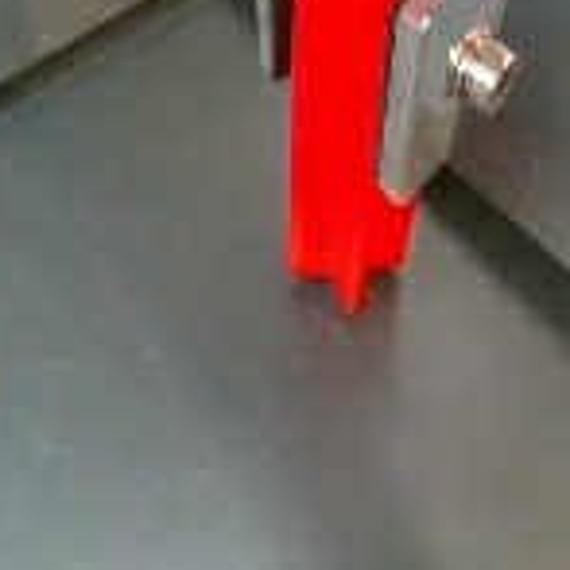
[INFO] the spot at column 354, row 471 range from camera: 0.16 metres
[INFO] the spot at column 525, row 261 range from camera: 0.19 metres
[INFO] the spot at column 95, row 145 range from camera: 0.21 metres
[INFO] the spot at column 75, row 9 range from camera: 0.23 metres
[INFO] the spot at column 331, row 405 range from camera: 0.17 metres
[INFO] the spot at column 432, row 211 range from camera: 0.20 metres
